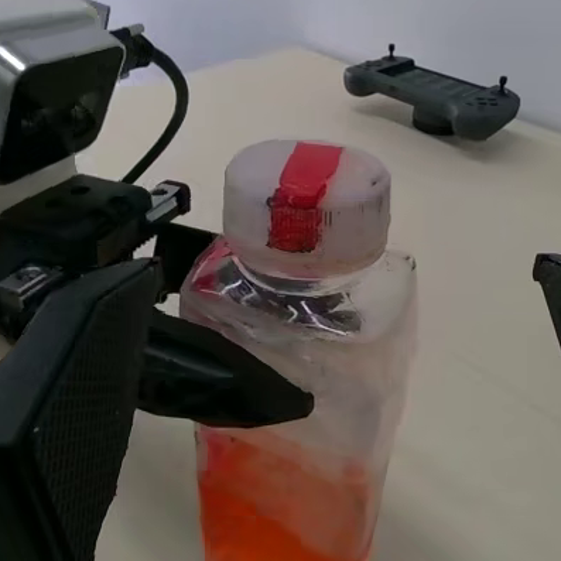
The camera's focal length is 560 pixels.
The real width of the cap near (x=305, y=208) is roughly 3.6 centimeters.
